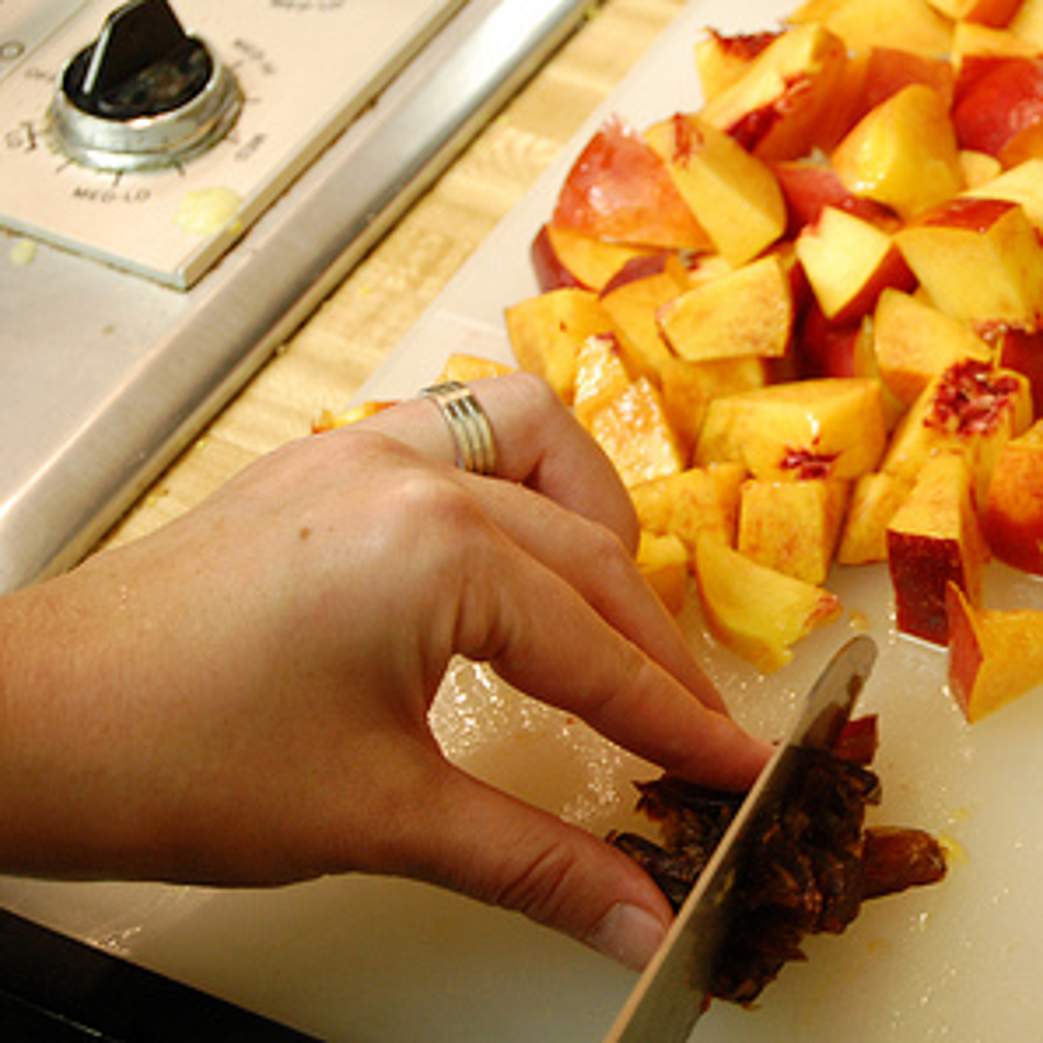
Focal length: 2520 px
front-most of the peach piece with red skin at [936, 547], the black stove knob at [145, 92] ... peach piece with red skin
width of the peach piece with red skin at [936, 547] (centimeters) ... 2.1
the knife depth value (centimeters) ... 43.7
